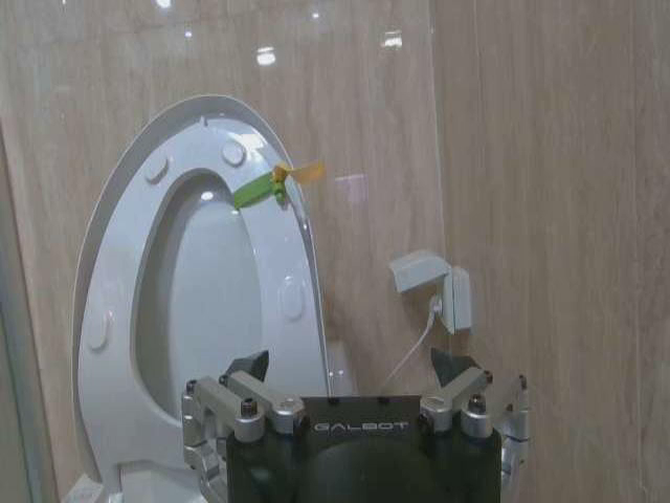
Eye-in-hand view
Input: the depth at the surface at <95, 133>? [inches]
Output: about 33.5 inches
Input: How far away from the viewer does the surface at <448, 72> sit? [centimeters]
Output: about 72.1 centimeters
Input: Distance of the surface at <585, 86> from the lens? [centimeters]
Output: about 35.5 centimeters
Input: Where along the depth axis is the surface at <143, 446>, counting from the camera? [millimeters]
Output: about 517 millimeters
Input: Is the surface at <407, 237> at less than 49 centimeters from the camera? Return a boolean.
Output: false
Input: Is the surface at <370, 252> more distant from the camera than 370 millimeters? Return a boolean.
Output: true
